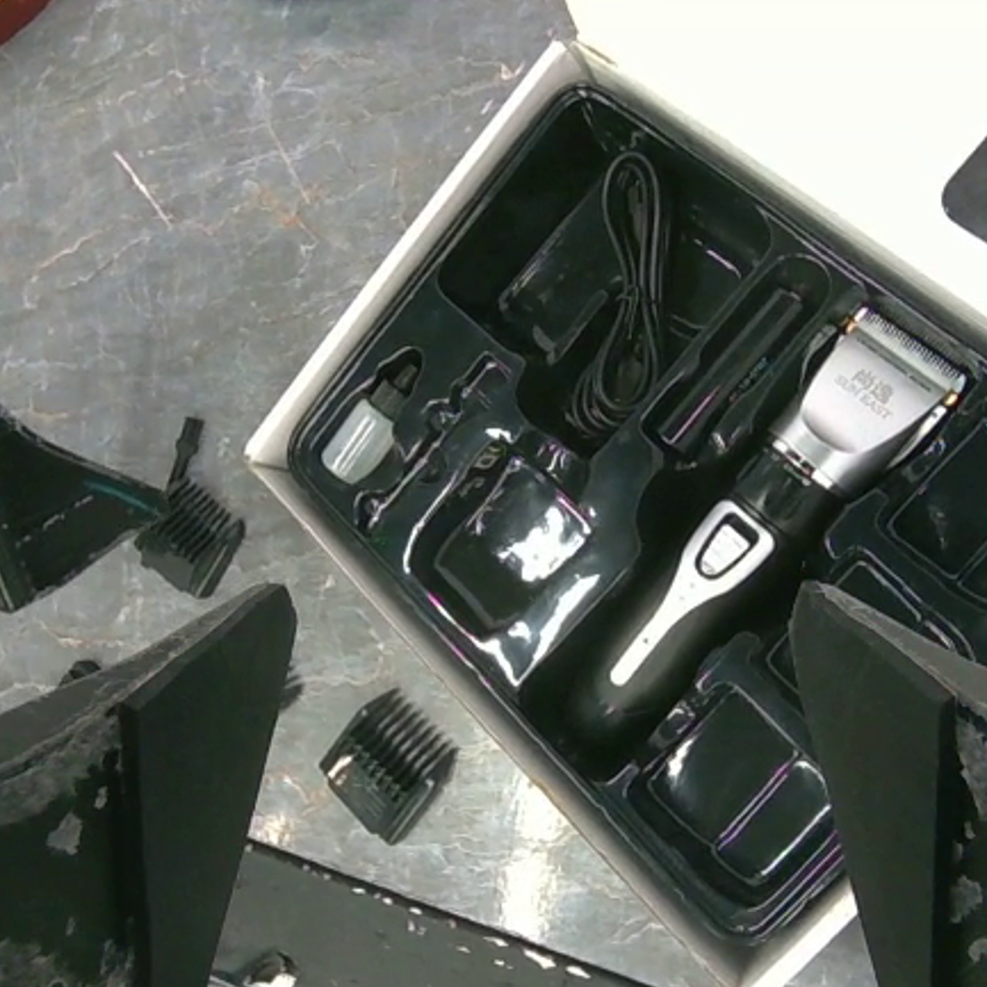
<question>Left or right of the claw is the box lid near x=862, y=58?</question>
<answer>Right, as far as I can tell.</answer>
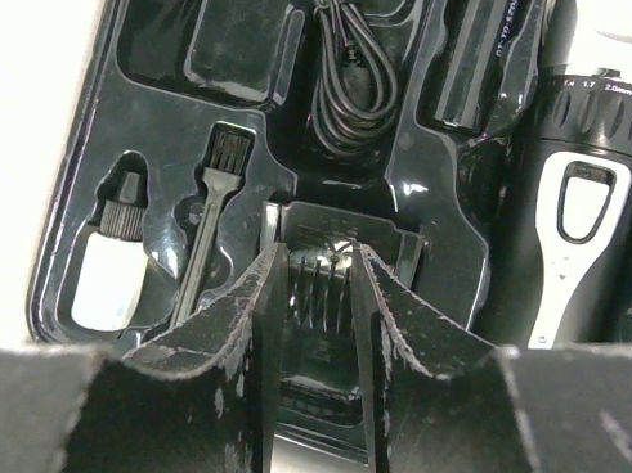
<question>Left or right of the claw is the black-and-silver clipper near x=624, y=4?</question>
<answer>Right, as far as I can tell.</answer>
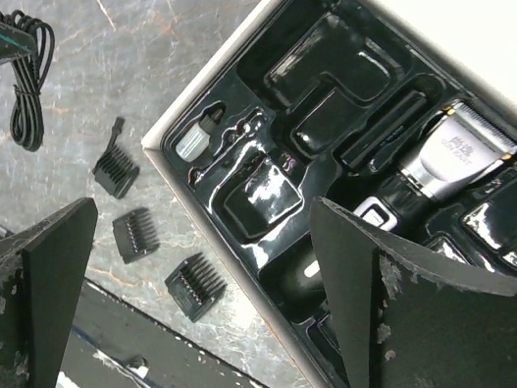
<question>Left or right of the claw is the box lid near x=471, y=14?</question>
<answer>Right, as far as I can tell.</answer>
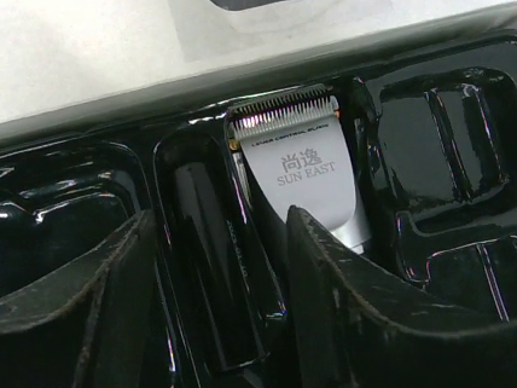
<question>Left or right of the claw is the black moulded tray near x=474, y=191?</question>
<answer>Right, as far as I can tell.</answer>
